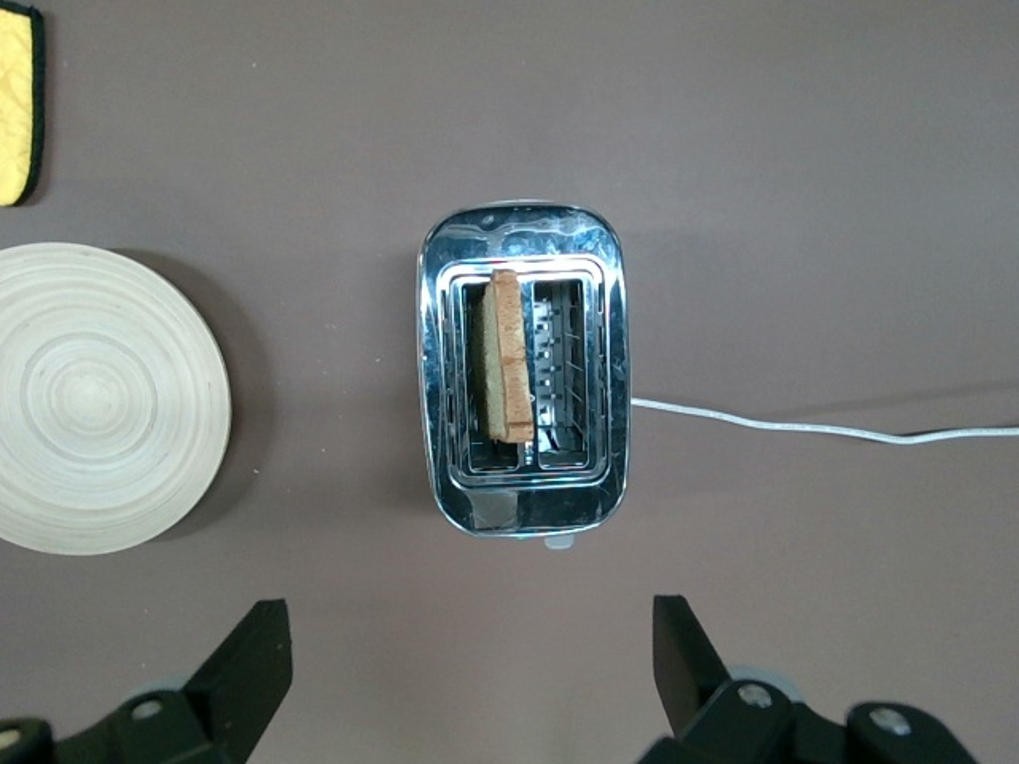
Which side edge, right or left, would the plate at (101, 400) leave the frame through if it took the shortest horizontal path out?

Left.

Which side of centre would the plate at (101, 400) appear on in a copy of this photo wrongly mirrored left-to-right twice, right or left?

Left.

